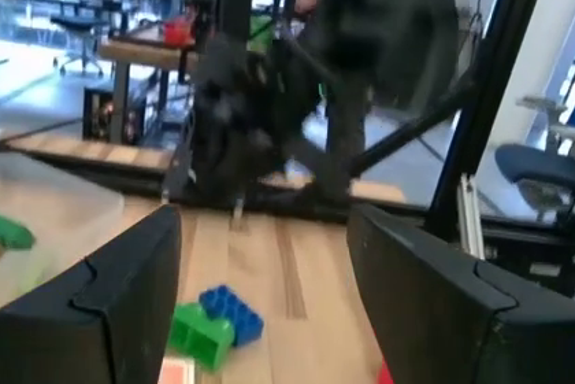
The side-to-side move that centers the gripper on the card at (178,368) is 5.4 cm left.
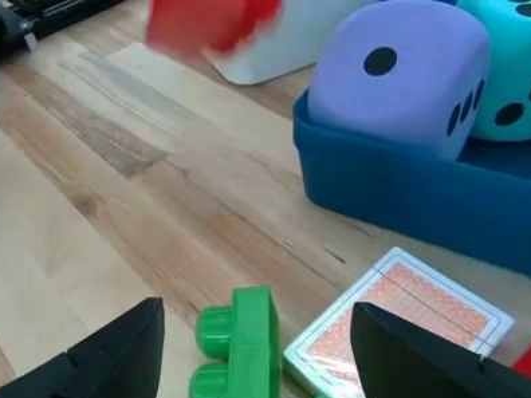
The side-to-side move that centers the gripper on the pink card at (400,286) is 8.3 cm right.
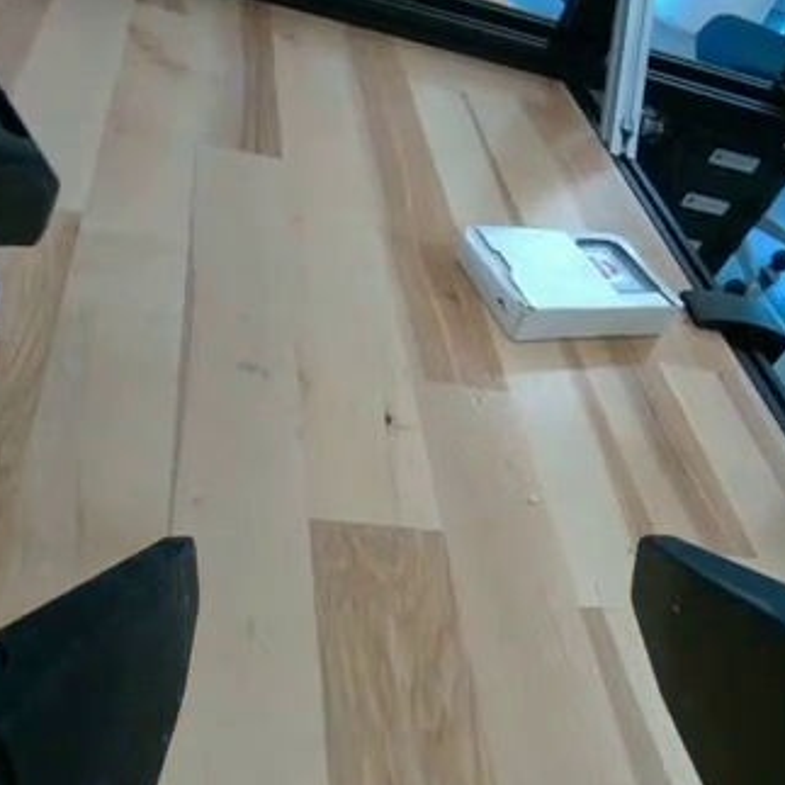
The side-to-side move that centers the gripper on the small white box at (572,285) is 8.7 cm right.
